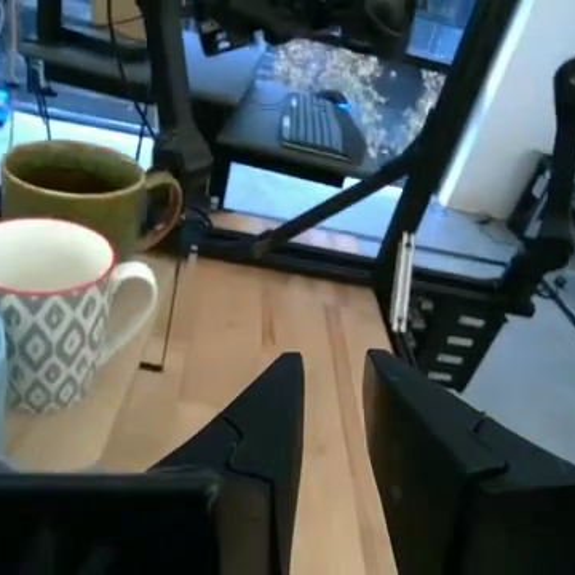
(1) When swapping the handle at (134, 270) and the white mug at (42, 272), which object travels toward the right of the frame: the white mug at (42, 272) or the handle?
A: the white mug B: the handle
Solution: A
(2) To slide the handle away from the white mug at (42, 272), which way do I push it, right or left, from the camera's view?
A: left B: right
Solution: B
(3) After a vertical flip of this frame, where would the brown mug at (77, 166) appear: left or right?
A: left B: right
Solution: A
